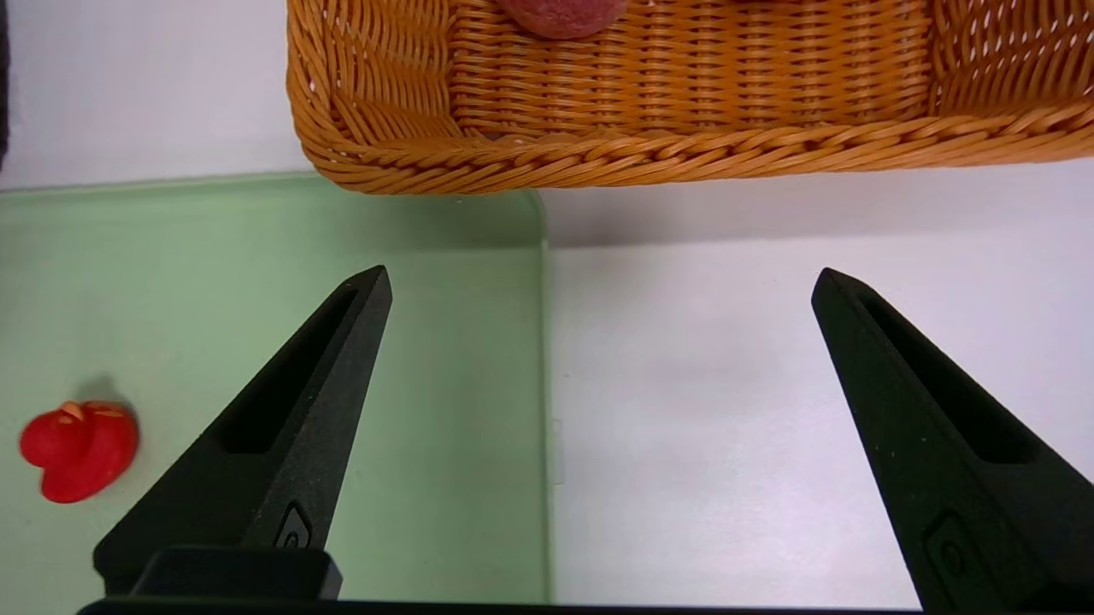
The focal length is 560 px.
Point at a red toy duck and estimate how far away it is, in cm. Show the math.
Pixel: (78, 441)
Endpoints: (61, 406), (104, 487)
Apparent size = sqrt((104 - 61)**2 + (487 - 406)**2) = 92 px
Real size ~ 4.5 cm
Depth = focal length * real size / apparent size = 560 * 4.5 / 92 = 27.4 cm
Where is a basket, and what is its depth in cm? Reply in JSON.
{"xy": [723, 88], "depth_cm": 26.3}
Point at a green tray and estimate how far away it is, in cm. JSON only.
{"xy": [165, 278], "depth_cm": 30.7}
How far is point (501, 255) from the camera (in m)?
0.29
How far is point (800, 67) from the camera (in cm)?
25.8
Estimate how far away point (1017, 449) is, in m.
0.08
